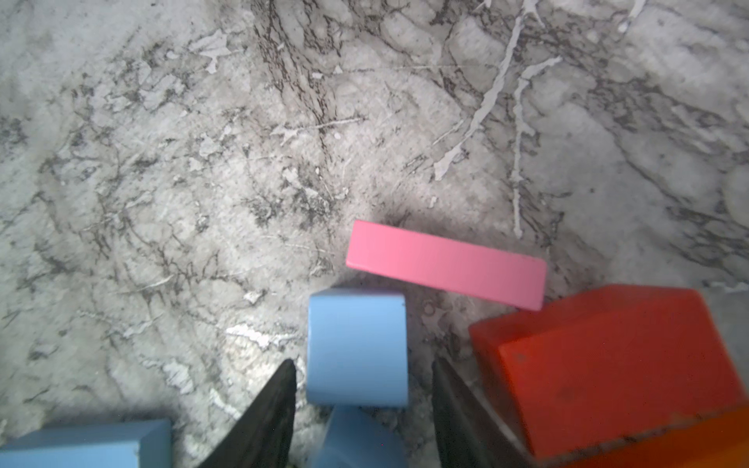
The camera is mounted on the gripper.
In this frame, does nudging the gripper right put more distance between it and the pink brick @ <445, 264>?
no
the spot where the blue block @ <357, 332> is: what camera-relative move (left/right, up/down, forward/back) gets the pink brick @ <445, 264> there?
left 2.8 cm / down 1.9 cm / back 0.2 cm
